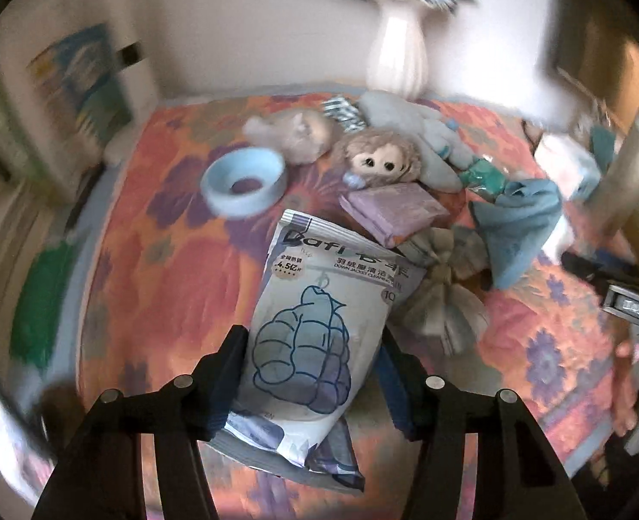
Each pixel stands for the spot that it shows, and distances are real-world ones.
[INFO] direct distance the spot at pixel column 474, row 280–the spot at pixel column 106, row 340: 0.260 m.
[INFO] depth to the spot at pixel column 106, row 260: 0.163 m.
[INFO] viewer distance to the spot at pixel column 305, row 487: 0.096 m.
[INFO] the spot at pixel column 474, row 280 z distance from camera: 0.165 m.
